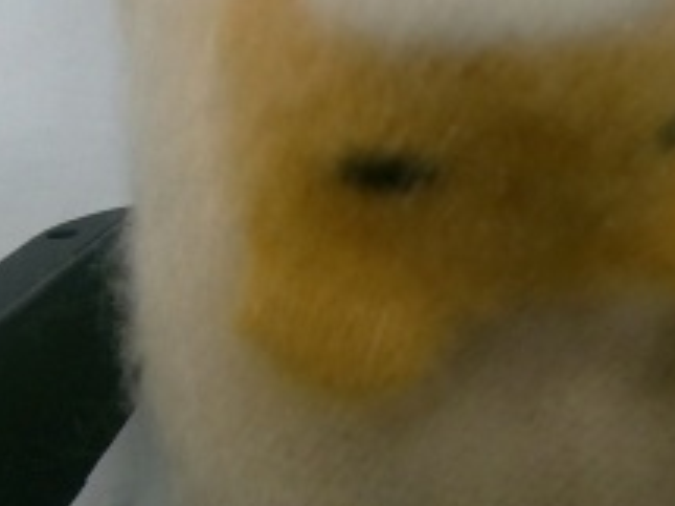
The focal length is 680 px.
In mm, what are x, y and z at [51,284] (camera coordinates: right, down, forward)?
(-28, 3, 72)

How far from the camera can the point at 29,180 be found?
111mm

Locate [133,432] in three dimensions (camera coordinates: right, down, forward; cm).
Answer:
(-2.6, 2.4, 9.5)

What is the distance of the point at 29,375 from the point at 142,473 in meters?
0.034

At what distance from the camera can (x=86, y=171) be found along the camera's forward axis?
11.0cm

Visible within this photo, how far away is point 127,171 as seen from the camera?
109mm

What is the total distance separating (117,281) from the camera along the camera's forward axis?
0.268 ft

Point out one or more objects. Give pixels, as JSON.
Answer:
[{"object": "glove", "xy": [535, 234]}]

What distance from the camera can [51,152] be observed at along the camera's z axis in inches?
4.40

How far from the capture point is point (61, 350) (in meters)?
0.074

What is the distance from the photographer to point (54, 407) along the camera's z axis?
73 mm

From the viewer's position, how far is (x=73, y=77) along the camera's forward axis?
0.374ft
